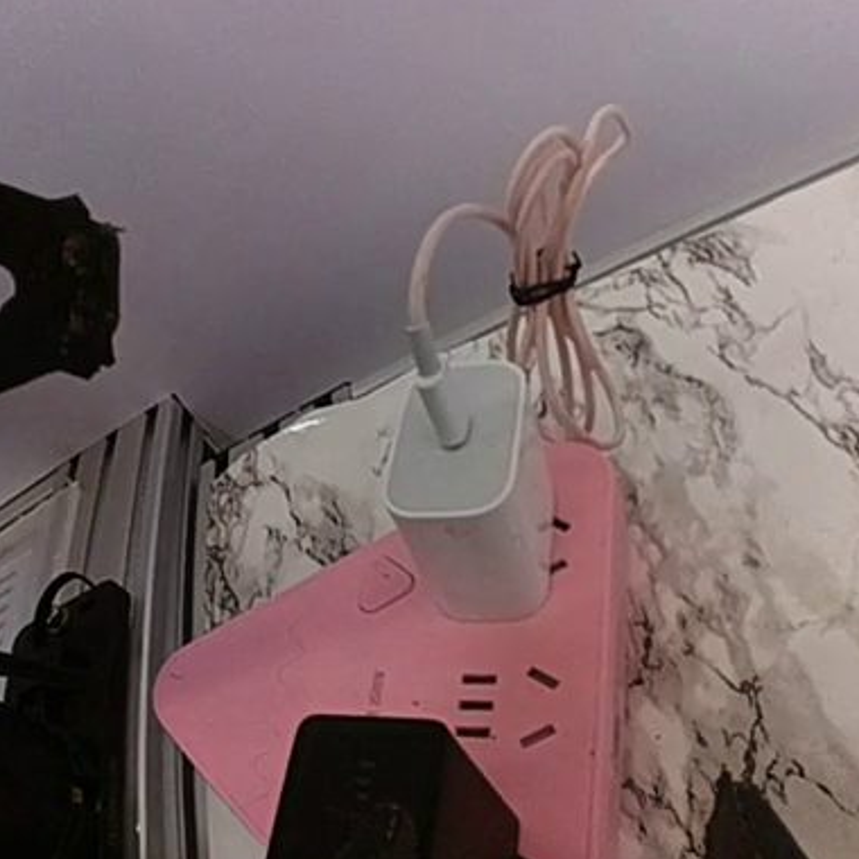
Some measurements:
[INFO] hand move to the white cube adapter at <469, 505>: 1.4 cm left; 1.2 cm up; 6.7 cm forward
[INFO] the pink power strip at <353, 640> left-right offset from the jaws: 4.4 cm left
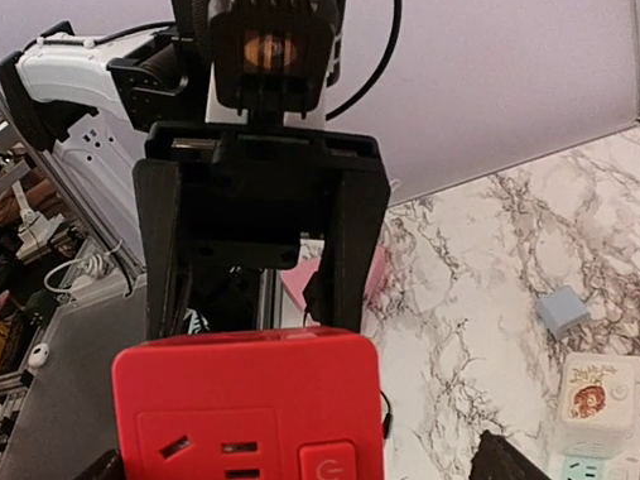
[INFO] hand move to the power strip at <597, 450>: 22.3 cm right; 14.9 cm down; 9.5 cm forward
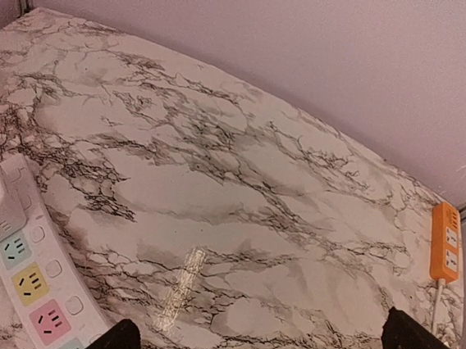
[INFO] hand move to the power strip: 17.9 cm left; 9.9 cm down; 7.1 cm forward
